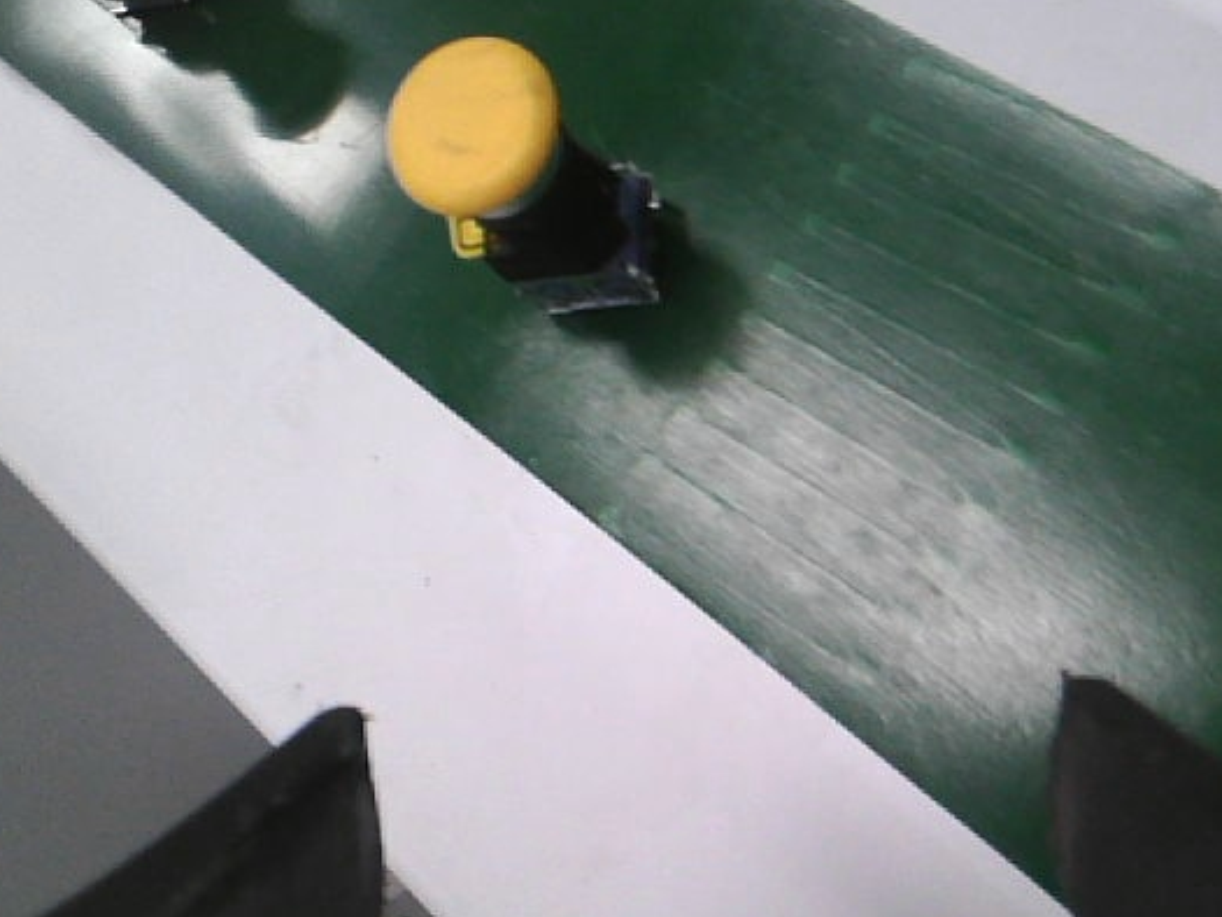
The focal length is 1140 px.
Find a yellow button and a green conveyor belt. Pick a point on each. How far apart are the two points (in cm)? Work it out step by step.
Yellow button: pixel (473, 112), depth: about 21.8 cm
Green conveyor belt: pixel (985, 408), depth: about 26.5 cm
Offset across the image: about 12.1 cm
Depth offset = 26.5 - 21.8 = 4.7 cm
Total distance = sqrt(offset across the image^2 + depth offset^2) = sqrt(12.1^2 + 4.7^2) = 13.0 cm
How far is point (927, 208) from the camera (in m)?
0.279
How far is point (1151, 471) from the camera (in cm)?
25.1
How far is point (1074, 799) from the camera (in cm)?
10.8
